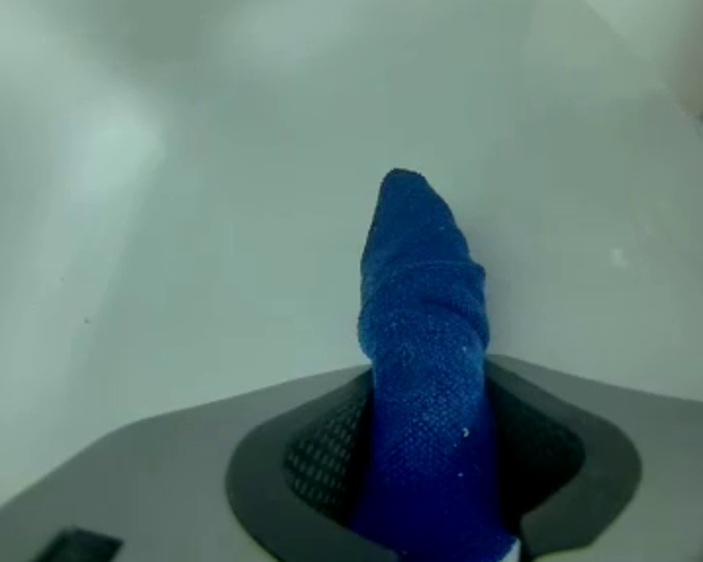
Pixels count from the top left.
Which sits in front relative to the camera, the spot at (183, 241) or the spot at (314, 200)? Return JSON. -> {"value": "spot at (314, 200)"}
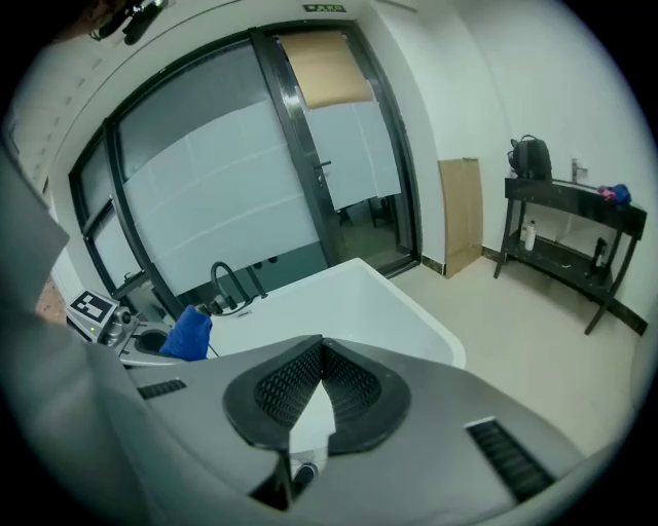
Which sits in front relative to the camera, the spot at (386, 318) or the spot at (344, 390)? Return JSON. -> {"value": "spot at (344, 390)"}
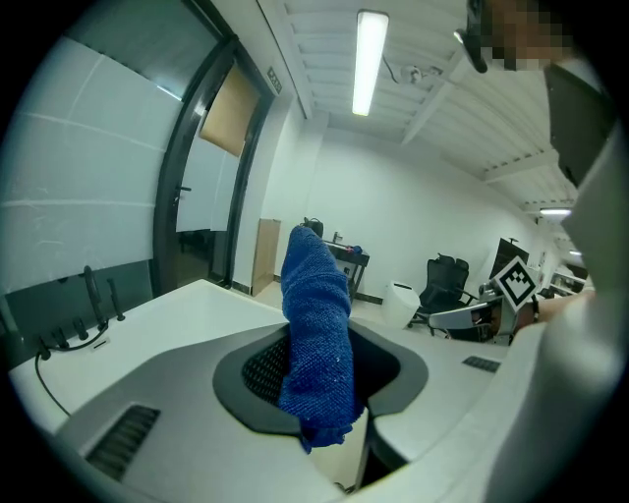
Which sits in front relative to the camera, the spot at (274, 300) or the spot at (239, 190)? Return JSON. -> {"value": "spot at (239, 190)"}
